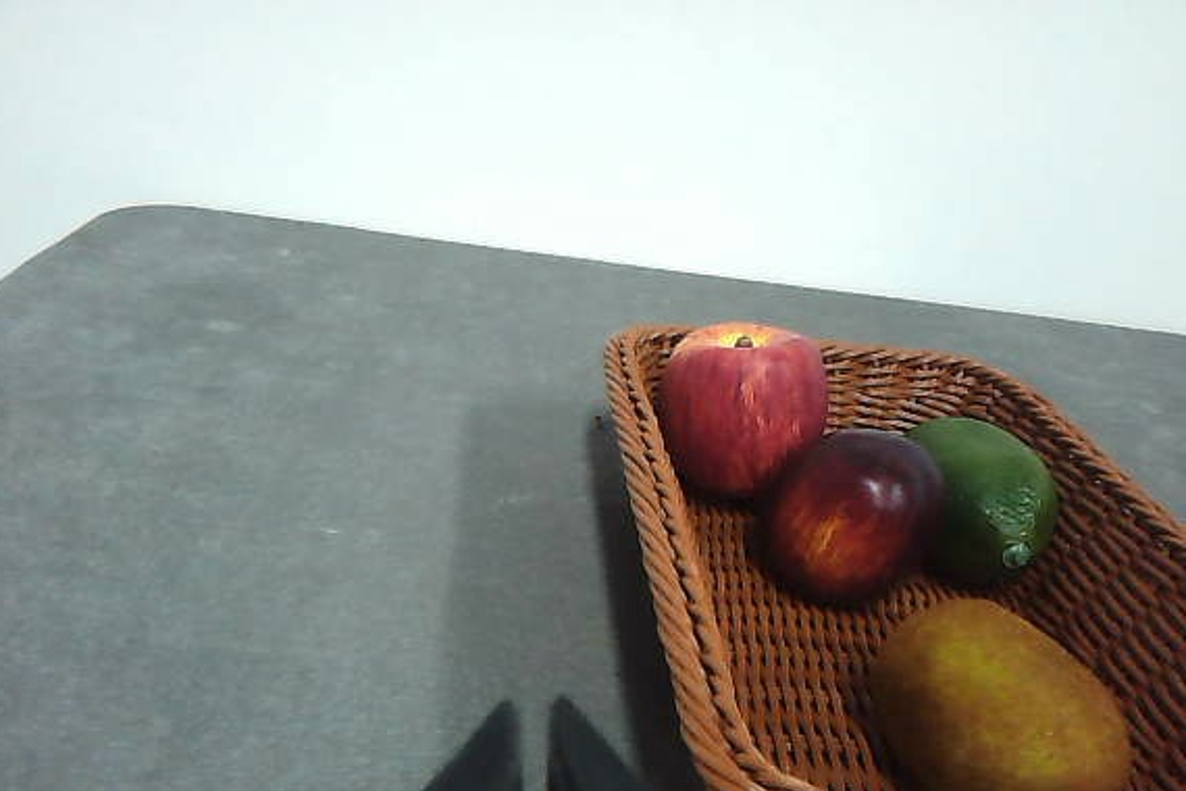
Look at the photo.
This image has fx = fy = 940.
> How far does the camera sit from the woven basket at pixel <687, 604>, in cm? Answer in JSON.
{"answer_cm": 25.5}
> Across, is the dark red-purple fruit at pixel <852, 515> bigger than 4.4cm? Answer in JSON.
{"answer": true}
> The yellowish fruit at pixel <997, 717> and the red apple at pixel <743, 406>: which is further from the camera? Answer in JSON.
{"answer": "red apple"}
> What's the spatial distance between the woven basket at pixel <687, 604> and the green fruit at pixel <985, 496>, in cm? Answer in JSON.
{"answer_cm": 15.6}
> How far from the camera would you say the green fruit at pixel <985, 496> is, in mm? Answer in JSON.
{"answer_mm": 347}
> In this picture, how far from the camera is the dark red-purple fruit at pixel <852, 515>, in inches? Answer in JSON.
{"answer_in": 12.7}
